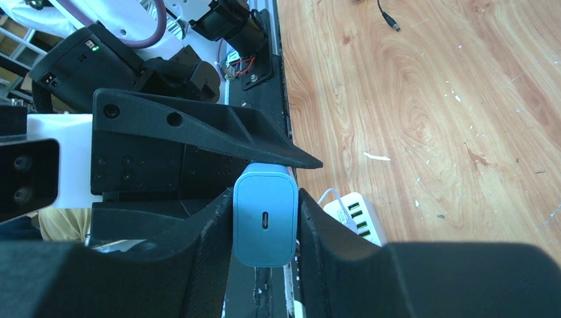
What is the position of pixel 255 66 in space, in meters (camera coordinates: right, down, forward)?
(-0.043, -0.170, 0.534)

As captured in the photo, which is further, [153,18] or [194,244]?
[153,18]

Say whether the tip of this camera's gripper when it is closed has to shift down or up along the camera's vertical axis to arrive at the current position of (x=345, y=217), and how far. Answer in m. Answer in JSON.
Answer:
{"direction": "down", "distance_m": 0.043}

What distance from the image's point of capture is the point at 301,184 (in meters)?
0.387

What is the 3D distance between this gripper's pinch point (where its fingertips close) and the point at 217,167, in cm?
6.0

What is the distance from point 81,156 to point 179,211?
0.211ft

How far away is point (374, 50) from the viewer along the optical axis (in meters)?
0.401

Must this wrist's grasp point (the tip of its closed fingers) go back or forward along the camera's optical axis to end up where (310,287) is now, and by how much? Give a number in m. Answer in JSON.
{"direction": "back", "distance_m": 0.065}

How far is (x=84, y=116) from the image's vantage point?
16.7 cm

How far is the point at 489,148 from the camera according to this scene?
0.901ft

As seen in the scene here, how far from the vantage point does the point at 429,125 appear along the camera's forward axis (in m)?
0.317

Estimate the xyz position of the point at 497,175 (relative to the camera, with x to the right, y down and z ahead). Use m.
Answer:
(0.205, 0.017, 0.263)

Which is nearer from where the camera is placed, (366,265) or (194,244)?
(366,265)

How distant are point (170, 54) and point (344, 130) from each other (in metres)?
0.229

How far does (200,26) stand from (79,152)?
359 millimetres

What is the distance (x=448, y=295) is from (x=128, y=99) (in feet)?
0.519

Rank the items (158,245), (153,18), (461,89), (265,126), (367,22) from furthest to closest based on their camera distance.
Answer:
(367,22) → (461,89) → (153,18) → (265,126) → (158,245)

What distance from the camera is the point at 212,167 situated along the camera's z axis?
0.637 ft

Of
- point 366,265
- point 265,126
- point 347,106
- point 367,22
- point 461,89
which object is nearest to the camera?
point 366,265

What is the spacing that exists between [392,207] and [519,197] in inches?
4.25

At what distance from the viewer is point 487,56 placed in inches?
12.15

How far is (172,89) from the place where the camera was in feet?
0.879

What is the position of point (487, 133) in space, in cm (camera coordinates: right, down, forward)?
(20.8, -2.4, 28.1)

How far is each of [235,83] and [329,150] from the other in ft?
0.893

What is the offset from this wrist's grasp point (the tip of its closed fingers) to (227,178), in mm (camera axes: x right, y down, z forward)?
(-30, -5, 52)

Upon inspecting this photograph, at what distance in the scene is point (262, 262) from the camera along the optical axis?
12.0cm

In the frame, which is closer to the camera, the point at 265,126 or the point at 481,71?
the point at 265,126
